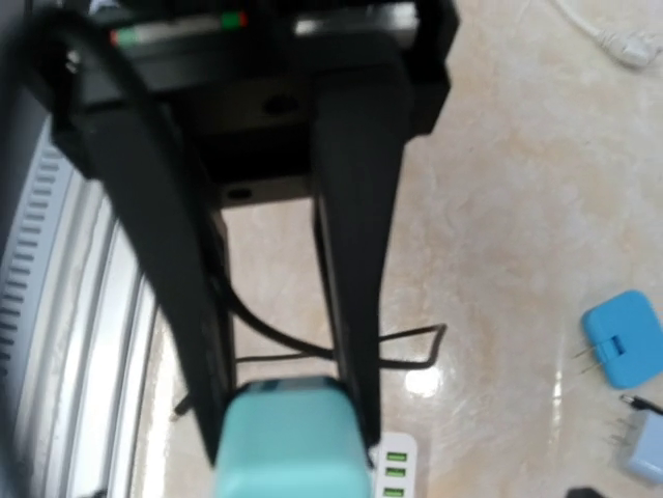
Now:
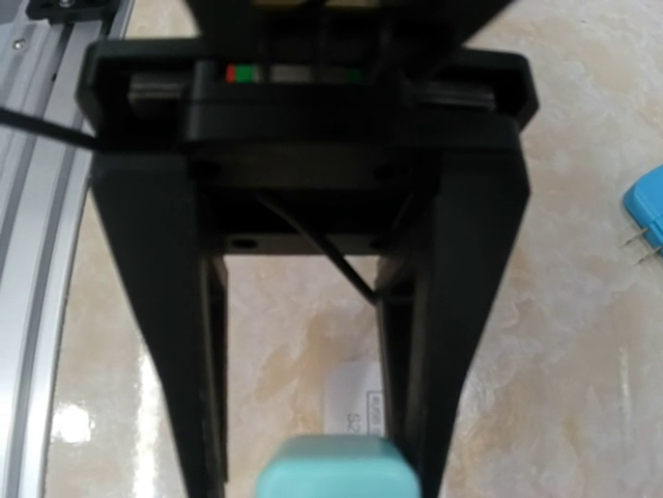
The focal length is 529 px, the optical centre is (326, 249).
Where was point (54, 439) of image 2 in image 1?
[137, 461]
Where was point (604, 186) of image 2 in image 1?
[569, 305]
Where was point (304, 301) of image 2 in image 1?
hidden
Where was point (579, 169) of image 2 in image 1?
[552, 289]
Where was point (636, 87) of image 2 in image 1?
[618, 213]
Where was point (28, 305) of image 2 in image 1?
[118, 358]
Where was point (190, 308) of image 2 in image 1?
moved
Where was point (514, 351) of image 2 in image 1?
[472, 431]
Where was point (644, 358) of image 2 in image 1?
[570, 446]
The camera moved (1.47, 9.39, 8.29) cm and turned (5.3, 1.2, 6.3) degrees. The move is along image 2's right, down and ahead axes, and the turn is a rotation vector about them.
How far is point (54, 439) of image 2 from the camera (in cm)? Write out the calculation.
Same point in image 1: (137, 461)
Lens distortion: too large to triangulate
Estimated depth ≈ 22.8 cm
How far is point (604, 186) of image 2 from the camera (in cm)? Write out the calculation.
Same point in image 1: (569, 305)
Lens distortion: too large to triangulate
Estimated depth ≈ 28.9 cm
